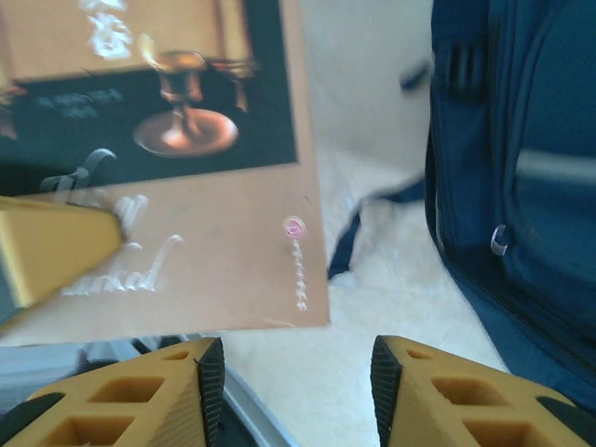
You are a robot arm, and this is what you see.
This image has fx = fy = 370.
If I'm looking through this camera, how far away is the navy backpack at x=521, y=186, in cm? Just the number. 19.0
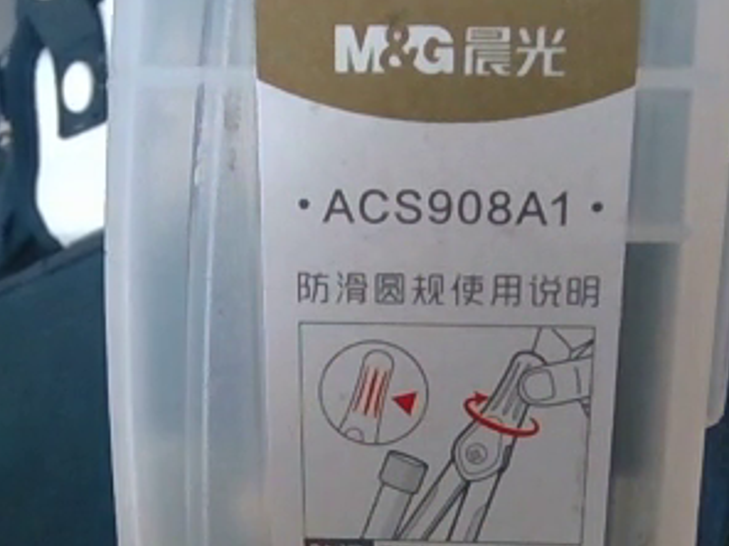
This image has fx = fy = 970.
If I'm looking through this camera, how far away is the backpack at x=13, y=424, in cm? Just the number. 30.8
